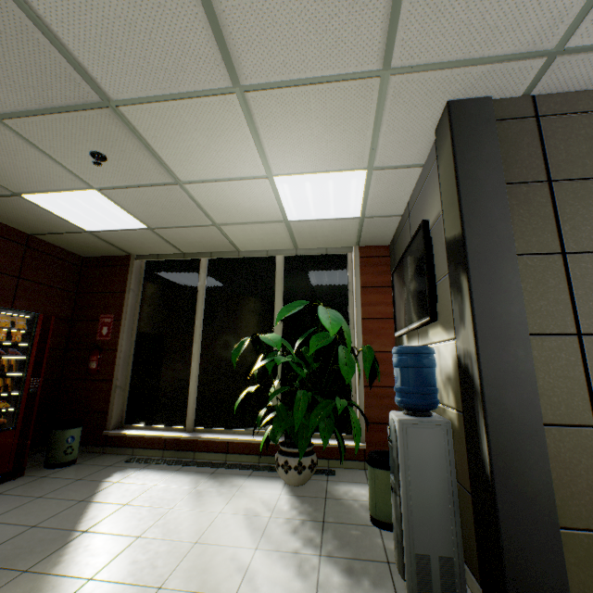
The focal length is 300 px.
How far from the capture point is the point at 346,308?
15.8ft

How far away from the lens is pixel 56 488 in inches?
132

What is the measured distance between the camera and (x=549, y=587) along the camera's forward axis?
1.47m

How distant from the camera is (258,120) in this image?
7.70 feet

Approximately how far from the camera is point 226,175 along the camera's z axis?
304cm

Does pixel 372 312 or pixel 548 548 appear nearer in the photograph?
pixel 548 548

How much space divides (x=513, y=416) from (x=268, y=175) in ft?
9.20

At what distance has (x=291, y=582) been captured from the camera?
198 cm

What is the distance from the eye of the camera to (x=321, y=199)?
11.4 feet

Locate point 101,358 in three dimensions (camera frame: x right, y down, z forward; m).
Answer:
(-3.26, 1.03, 4.95)

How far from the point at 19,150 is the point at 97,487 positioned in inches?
142

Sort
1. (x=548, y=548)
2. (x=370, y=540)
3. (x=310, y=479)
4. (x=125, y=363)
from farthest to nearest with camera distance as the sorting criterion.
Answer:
(x=125, y=363) → (x=310, y=479) → (x=370, y=540) → (x=548, y=548)

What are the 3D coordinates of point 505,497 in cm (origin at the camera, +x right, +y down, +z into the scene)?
(111, 107, 158)

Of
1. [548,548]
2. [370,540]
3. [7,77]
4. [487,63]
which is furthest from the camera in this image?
[370,540]

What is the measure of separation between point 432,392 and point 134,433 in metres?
4.49

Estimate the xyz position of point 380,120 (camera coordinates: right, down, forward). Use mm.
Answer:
(663, -1389, 2346)

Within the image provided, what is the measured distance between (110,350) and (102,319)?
59 centimetres

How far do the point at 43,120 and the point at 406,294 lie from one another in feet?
11.8

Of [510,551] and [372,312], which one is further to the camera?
[372,312]

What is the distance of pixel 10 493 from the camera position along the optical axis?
10.6 ft

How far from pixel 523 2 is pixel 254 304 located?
14.2 ft

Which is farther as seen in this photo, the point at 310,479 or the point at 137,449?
the point at 137,449

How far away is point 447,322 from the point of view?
2.30 meters
